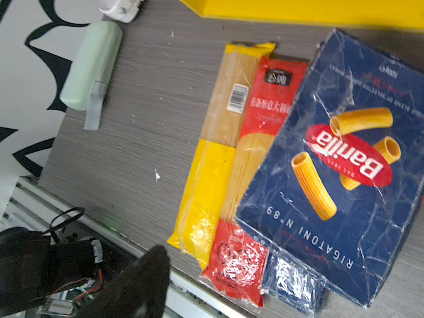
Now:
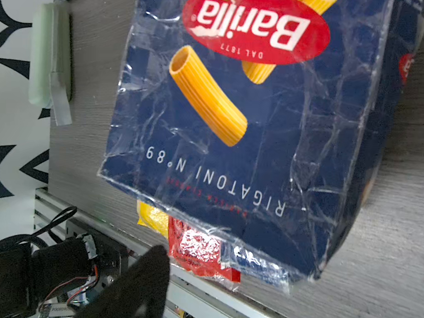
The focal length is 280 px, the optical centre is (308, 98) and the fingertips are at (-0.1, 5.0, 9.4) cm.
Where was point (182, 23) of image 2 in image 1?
[305, 138]
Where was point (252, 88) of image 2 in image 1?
[343, 191]
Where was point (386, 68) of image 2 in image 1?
[417, 203]
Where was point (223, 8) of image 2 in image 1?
[334, 140]
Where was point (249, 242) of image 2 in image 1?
[330, 280]
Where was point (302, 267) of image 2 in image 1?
[360, 300]
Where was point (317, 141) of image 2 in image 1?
[376, 231]
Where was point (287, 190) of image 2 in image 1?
[355, 254]
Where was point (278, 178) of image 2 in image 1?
[350, 246]
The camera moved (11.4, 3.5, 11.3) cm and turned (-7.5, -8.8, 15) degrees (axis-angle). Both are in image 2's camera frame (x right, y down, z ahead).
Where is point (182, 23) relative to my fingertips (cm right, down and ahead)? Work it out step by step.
In image 1: (305, 138)
Lens distortion: small
With the camera's turn undone = (305, 138) rotated by (7.5, 8.8, -15) degrees = (353, 95)
Disparity in x = 353 - 182 = 171 px
Pixels from centre = 353 - 308 = 45 px
Depth = (focal length × move right - pixels from centre × move ahead) / disparity = (280 × 11.4 - 45 × 11.3) / 171 = (3192 - 508.5) / 171 = 2683.5 / 171 = 15.7 cm
Right of the camera ≈ -7.1 cm
Down from the camera ≈ -3.9 cm
Offset = (right, down, depth) - fingertips = (-7.1, -3.9, 15.7) - (-0.1, 5.0, 9.4) = (-7.0, -8.9, 6.3) cm
Would the fingertips close on that exact spot? no
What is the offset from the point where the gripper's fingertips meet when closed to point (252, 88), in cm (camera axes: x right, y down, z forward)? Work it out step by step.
In image 1: (343, 191)
Lens distortion: small
With the camera's turn undone = (343, 191) rotated by (7.5, 8.8, -15) degrees = (404, 137)
Disparity in x = 404 - 252 = 152 px
Pixels from centre = 404 - 308 = 96 px
Depth = (focal length × move right - pixels from centre × move ahead) / disparity = (280 × 11.4 - 96 × 11.3) / 152 = (3192 - 1084.8) / 152 = 2107.2 / 152 = 13.9 cm
Right of the camera = (x - centre x) × depth / focal length = (252 - 308) × 13.9 / 280 = -2.8 cm
Down from the camera = (y - centre y) × depth / focal length = (88 - 98) × 13.9 / 280 = -0.5 cm
Offset = (right, down, depth) - fingertips = (-2.8, -0.5, 13.9) - (-0.1, 5.0, 9.4) = (-2.7, -5.5, 4.5) cm
Would the fingertips close on that exact spot? no
